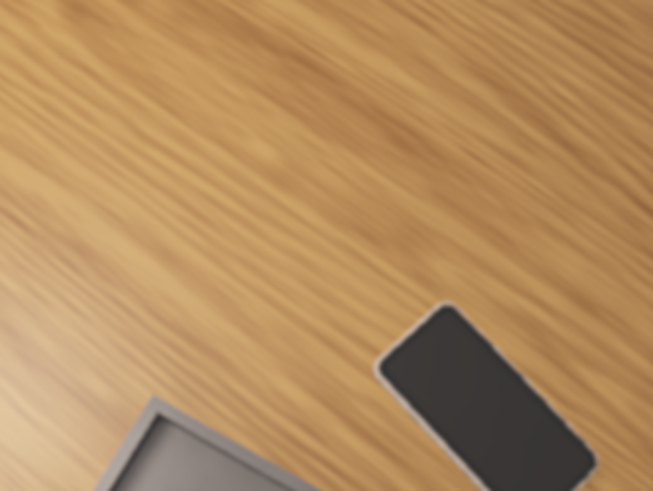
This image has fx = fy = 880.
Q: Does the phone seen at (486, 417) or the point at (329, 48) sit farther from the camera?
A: The point at (329, 48).
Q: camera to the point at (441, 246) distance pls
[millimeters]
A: 572mm.
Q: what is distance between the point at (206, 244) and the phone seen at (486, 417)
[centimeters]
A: 20.7cm.
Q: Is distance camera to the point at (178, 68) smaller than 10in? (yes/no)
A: No.
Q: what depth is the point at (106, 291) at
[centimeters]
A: 54.4cm.
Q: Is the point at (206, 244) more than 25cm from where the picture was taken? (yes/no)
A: Yes.
